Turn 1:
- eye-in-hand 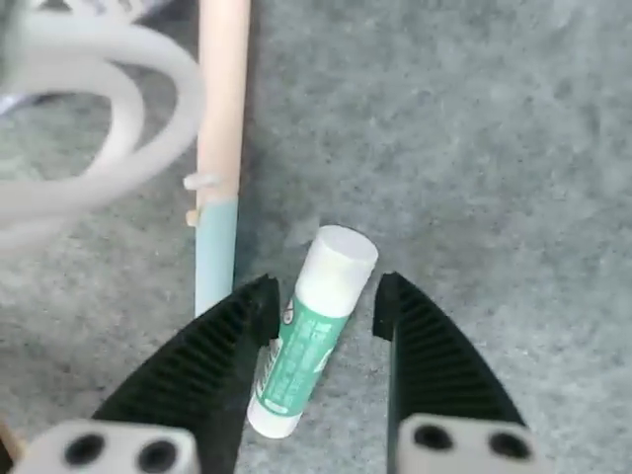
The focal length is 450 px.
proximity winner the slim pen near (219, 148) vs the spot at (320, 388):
the slim pen near (219, 148)
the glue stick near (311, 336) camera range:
14 cm
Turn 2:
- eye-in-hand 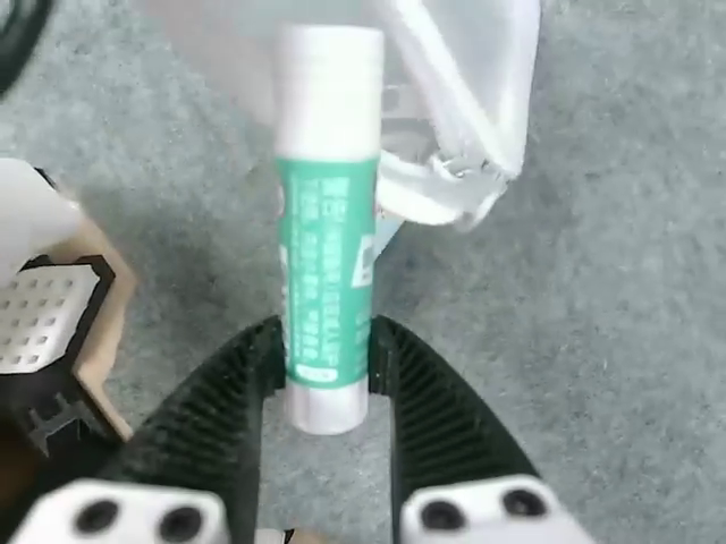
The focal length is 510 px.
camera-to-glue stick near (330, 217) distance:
11 cm
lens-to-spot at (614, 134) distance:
28 cm
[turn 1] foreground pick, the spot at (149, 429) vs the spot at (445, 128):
the spot at (149, 429)
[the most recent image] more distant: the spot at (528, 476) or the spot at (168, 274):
the spot at (168, 274)
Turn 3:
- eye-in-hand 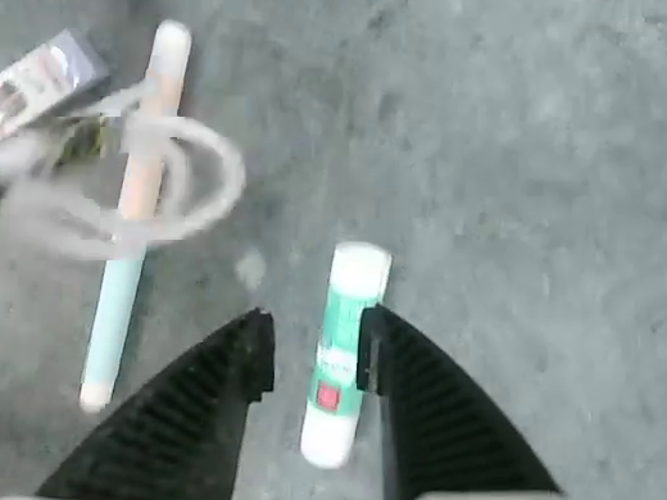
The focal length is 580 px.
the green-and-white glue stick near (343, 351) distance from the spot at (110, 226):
9 cm
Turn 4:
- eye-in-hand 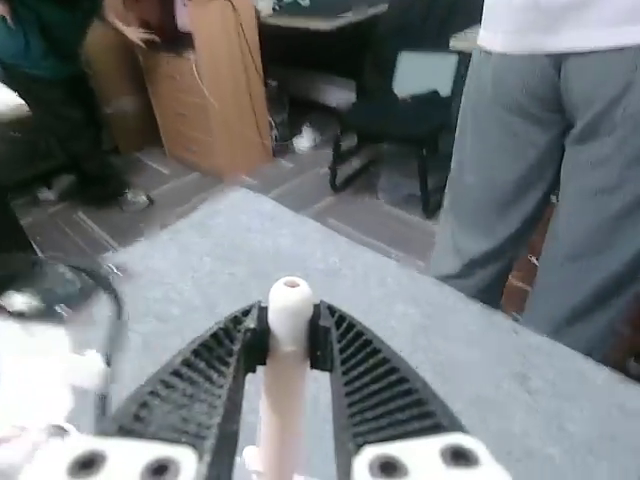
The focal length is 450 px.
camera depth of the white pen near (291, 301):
13 cm
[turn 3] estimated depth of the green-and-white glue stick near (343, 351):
20 cm
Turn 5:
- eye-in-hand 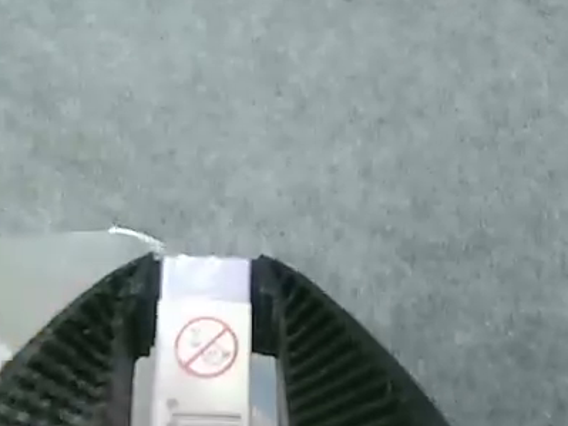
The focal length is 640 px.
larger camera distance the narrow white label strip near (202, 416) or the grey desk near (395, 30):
the grey desk
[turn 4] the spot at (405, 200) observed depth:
181 cm
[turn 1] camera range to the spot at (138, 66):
12 cm
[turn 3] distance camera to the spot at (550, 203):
20 cm
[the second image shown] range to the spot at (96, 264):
26 cm
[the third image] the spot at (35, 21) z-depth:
19 cm
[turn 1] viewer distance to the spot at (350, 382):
17 cm
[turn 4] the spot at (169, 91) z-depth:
196 cm
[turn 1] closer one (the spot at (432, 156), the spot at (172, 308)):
the spot at (432, 156)
